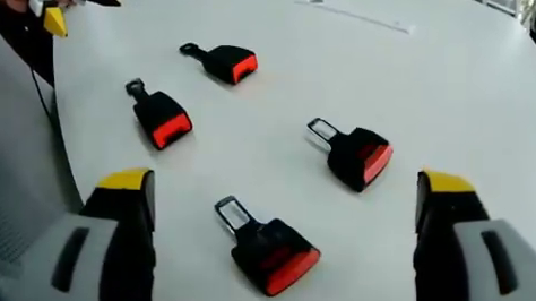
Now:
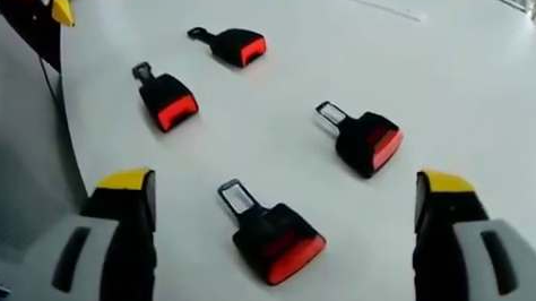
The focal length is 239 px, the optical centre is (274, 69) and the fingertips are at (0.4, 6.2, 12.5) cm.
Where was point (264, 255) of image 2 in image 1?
[261, 268]
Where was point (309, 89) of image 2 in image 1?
[301, 105]
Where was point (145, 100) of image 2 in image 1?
[139, 117]
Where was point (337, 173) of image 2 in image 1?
[330, 188]
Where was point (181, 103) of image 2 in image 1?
[175, 122]
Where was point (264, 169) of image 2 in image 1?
[259, 184]
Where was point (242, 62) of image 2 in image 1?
[234, 80]
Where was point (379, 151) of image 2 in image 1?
[369, 165]
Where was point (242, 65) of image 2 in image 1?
[234, 82]
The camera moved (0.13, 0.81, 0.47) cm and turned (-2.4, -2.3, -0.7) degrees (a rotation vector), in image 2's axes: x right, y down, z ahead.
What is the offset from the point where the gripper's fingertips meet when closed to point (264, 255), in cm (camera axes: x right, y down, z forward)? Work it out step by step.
In image 1: (261, 268)
Lens distortion: too large to triangulate
Depth by eye ≈ 11.3 cm
Right of the camera ≈ -0.6 cm
Down from the camera ≈ 11.3 cm
Offset = (right, down, depth) - fingertips = (-0.6, 11.3, 11.3) - (0.4, 6.2, 12.5) = (-1.0, 5.1, -1.2) cm
Between the fingers? no
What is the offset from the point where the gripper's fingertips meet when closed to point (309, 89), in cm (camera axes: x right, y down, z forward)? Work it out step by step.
In image 1: (301, 105)
Lens distortion: small
Without the rotation = (301, 105) rotated by (2.4, 2.3, 0.7) degrees = (310, 95)
Disparity in y = 95 - 89 = 6 px, too small to triangulate
Depth by eye ≈ 27.2 cm
Right of the camera = (x - centre x) · depth / focal length = (309 - 274) · 27.2 / 239 = 4.0 cm
Down from the camera = (y - centre y) · depth / focal length = (89 - 69) · 27.2 / 239 = 2.3 cm
Offset = (right, down, depth) - fingertips = (4.0, 2.3, 27.2) - (0.4, 6.2, 12.5) = (3.6, -3.9, 14.7) cm
Between the fingers? no
